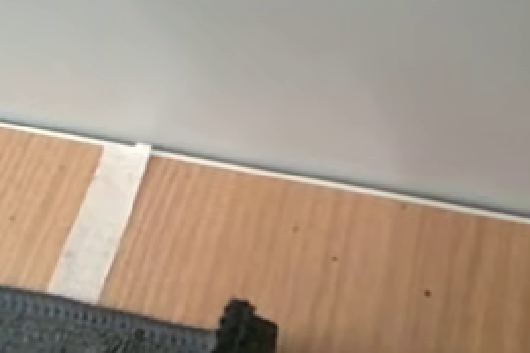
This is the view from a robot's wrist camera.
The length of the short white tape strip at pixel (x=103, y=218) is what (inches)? The longest measurement of the short white tape strip at pixel (x=103, y=218) is around 1.4 inches.
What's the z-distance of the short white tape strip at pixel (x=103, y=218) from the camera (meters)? The short white tape strip at pixel (x=103, y=218) lies at roughly 0.167 meters from the camera.
